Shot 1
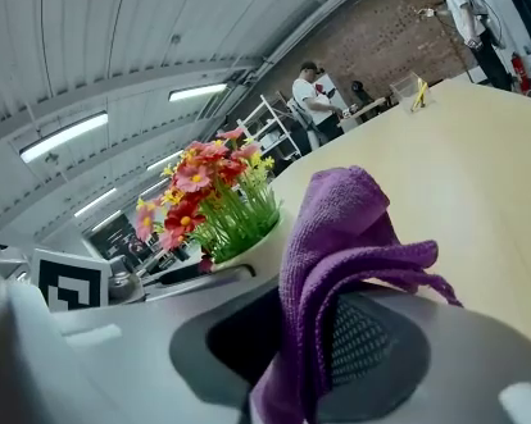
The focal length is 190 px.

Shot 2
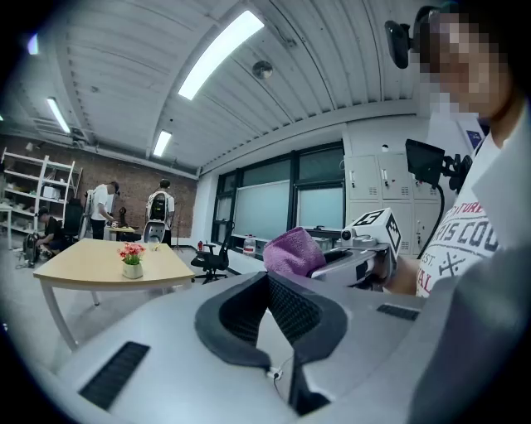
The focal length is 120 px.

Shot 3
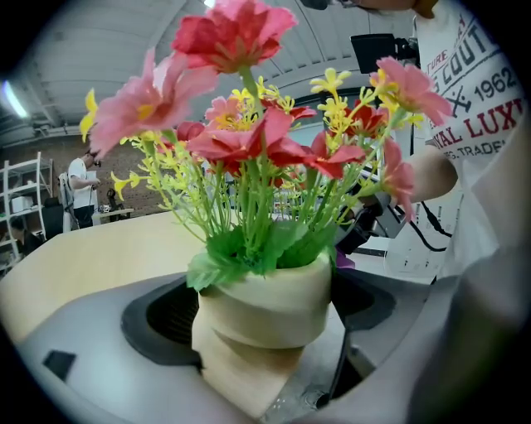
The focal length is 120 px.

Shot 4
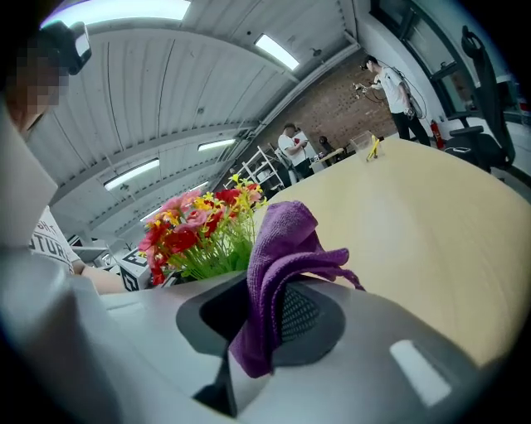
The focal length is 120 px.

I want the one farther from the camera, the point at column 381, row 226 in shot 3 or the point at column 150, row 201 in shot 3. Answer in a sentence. Of the point at column 381, row 226 in shot 3 and the point at column 150, row 201 in shot 3, the one farther from the camera is the point at column 150, row 201 in shot 3.
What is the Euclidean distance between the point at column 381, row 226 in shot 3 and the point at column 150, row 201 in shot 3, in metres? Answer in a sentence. The point at column 150, row 201 in shot 3 lies at a distance from the point at column 381, row 226 in shot 3 of about 3.96 m.
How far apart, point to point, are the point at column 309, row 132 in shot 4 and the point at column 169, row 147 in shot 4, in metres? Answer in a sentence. The distance of the point at column 309, row 132 in shot 4 from the point at column 169, row 147 in shot 4 is about 3.61 m.
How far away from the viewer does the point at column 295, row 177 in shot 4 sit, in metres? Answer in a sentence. The camera sees the point at column 295, row 177 in shot 4 at a depth of 2.21 m.
